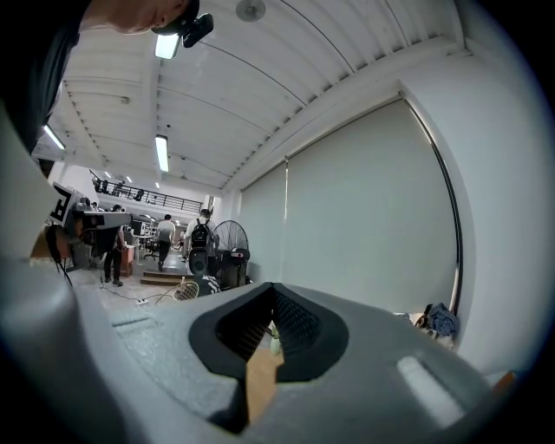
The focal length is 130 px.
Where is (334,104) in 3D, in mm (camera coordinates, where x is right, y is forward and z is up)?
(614, 1047, 1229)

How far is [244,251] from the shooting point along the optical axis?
4.392 ft

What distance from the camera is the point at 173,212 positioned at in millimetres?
4535

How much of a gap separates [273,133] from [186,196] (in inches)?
186.59

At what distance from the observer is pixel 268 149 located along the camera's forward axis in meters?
1.95

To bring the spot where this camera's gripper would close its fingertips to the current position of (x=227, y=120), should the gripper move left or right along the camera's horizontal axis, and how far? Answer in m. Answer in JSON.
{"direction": "left", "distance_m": 0.676}

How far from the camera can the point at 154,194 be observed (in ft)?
14.31

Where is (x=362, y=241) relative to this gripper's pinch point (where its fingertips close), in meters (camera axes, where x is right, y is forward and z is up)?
(0.712, 0.840, -0.117)

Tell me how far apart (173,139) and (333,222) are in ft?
9.15

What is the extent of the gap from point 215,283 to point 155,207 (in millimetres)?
5387

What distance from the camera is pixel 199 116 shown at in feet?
4.57

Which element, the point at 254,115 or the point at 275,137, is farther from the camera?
the point at 275,137

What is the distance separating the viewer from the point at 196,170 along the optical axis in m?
2.75

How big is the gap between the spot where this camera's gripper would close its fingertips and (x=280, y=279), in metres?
1.66

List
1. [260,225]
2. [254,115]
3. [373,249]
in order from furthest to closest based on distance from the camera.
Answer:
[260,225]
[254,115]
[373,249]

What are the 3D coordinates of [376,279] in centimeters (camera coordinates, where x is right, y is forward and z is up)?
(76.7, 80.5, -45.0)

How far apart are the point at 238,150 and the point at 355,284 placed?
8.495ft

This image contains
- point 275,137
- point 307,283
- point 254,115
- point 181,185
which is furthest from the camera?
point 181,185

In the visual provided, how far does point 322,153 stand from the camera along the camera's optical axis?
1410 mm

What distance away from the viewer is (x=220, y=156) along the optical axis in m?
2.32

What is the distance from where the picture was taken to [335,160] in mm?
1258

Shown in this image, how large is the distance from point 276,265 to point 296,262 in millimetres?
368

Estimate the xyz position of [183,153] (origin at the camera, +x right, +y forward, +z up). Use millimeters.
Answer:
(-1855, 2136, 1337)

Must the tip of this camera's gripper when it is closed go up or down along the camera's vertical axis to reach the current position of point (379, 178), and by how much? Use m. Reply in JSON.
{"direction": "up", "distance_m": 0.406}

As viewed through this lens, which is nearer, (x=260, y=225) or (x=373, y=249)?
(x=373, y=249)

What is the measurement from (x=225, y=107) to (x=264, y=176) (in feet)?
4.31

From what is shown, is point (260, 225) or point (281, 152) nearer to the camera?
point (281, 152)
